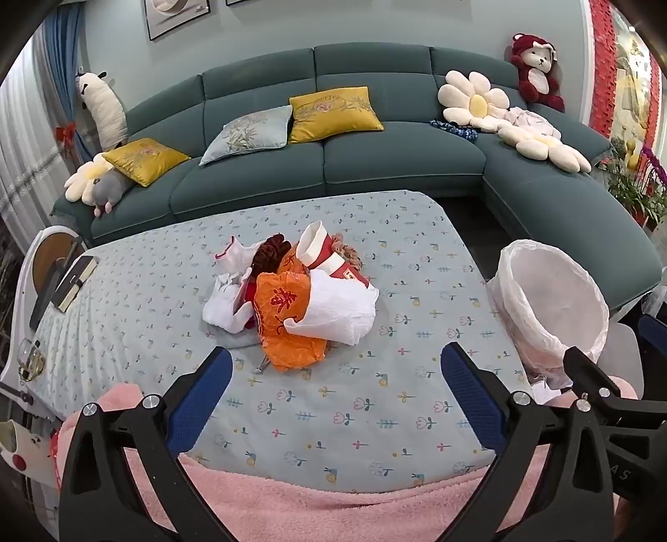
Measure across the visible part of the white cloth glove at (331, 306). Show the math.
Actual span ≈ 7.7 cm
Opposite edges: (323, 338), (340, 278)
Span in the image = √((340 - 323)² + (338 - 278)²) = 62 px
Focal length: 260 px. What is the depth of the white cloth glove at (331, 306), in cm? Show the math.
Distance from the camera = focal length × actual span / span in the image = 260 × 7.7 / 62 = 32.3 cm
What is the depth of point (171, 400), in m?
0.069
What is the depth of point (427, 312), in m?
0.357
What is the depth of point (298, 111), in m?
1.115
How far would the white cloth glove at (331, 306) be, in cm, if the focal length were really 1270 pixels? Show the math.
Distance from the camera = focal length × actual span / span in the image = 1270 × 7.7 / 62 = 157.7 cm
